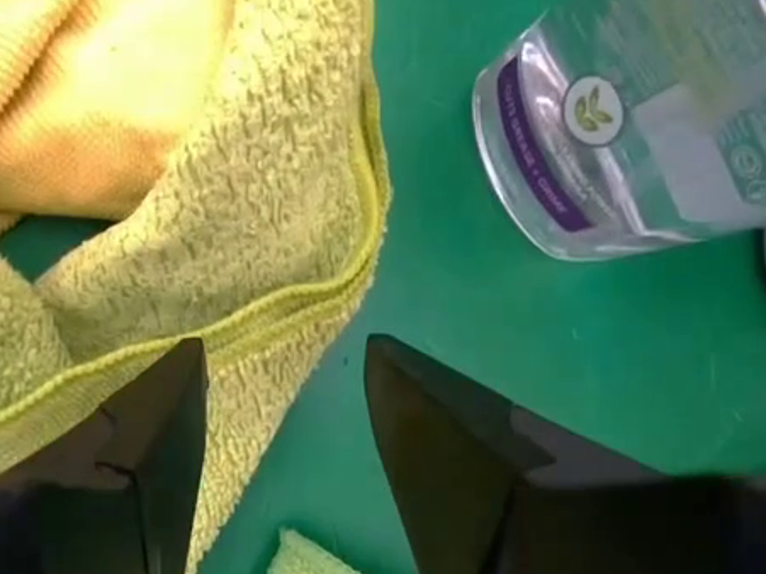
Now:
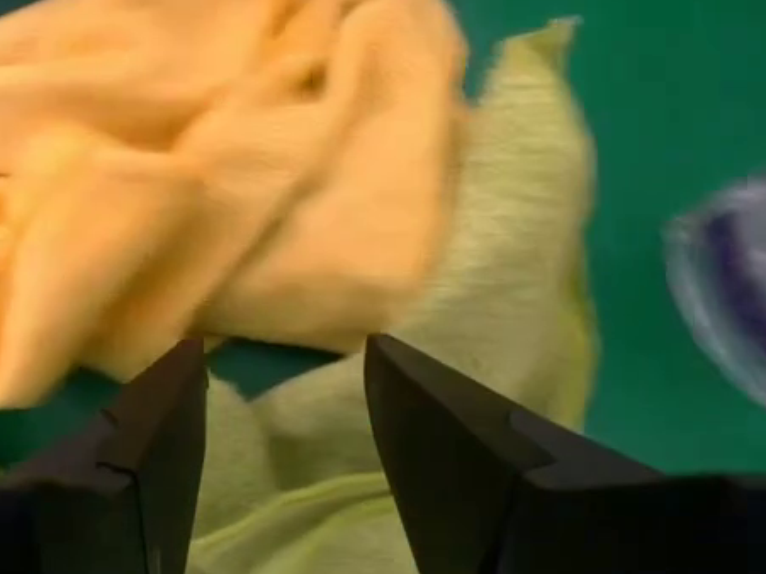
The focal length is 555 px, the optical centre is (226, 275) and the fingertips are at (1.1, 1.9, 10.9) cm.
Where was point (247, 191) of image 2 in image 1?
out of view
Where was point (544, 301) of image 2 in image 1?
[326, 137]
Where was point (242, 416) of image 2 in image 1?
[16, 291]
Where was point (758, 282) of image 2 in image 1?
[539, 128]
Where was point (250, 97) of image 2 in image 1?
out of view
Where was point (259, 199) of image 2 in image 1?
[11, 32]
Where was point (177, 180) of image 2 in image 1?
out of view
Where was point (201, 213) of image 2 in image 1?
out of view
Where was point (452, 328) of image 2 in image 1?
[220, 166]
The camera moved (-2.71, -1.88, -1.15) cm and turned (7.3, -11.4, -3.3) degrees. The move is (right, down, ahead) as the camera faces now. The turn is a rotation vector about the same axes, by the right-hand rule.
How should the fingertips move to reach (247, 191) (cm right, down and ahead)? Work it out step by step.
Same point in image 1: out of view, so can't triangulate
Depth ≈ 14.1 cm
Right of the camera = (x - centre x) × depth / focal length = (247 - 226) × 14.1 / 555 = 0.5 cm
Down from the camera = (y - centre y) × depth / focal length = (191 - 275) × 14.1 / 555 = -2.1 cm
Offset = (right, down, depth) - fingertips = (0.5, -2.1, 14.1) - (1.1, 1.9, 10.9) = (-0.6, -4.0, 3.2) cm
Is that point where the fingertips would close? no
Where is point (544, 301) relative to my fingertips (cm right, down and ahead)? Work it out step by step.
Same point in image 1: (326, 137)
Lens distortion: small
With the camera's turn undone = (326, 137) rotated by (-7.3, 11.4, 3.3) degrees = (448, 214)
Disparity in x = 448 - 544 = -96 px
Pixels from centre = 448 - 226 = 222 px
Depth = (focal length × move right - pixels from centre × move ahead) / disparity = (555 × (-2.71) - 222 × (-1.15)) / (-96) = (-1504.05 - (-255.3)) / (-96) = -1248.75 / (-96) = 13.0 cm
Right of the camera = (x - centre x) × depth / focal length = (544 - 226) × 13.0 / 555 = 7.4 cm
Down from the camera = (y - centre y) × depth / focal length = (301 - 275) × 13.0 / 555 = 0.6 cm
Offset = (right, down, depth) - fingertips = (7.4, 0.6, 13.0) - (1.1, 1.9, 10.9) = (6.3, -1.3, 2.1) cm
Is that point where the fingertips would close? no
